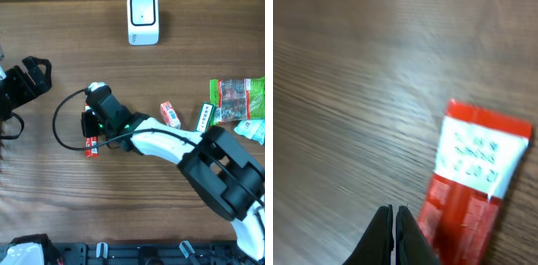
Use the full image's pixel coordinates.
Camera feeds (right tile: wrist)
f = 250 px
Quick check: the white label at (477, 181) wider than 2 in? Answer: No
